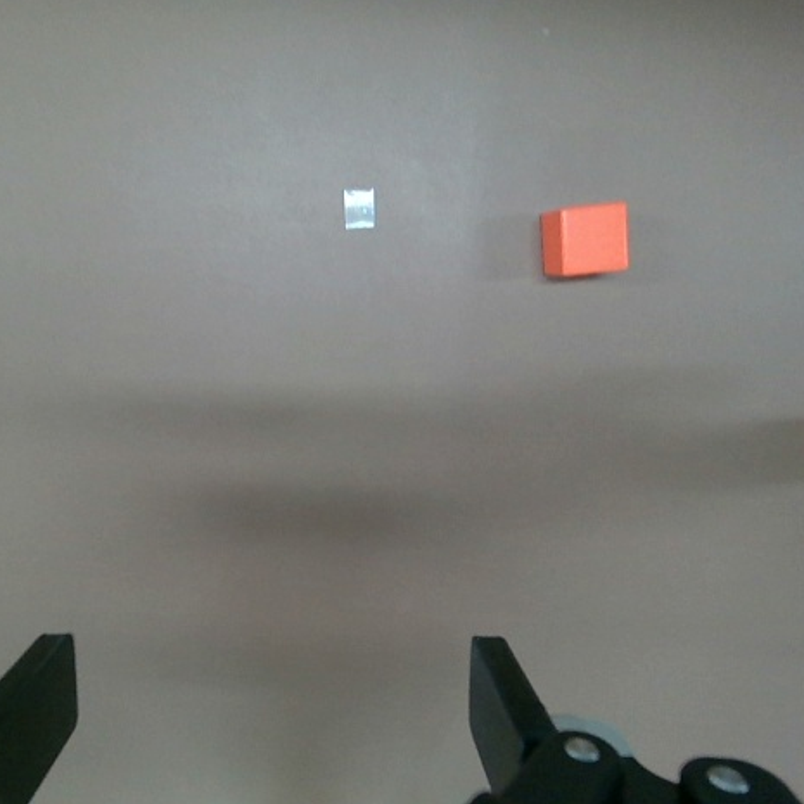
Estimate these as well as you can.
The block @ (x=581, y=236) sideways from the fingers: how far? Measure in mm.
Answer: 207 to the right
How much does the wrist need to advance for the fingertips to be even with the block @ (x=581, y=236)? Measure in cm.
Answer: 34.8
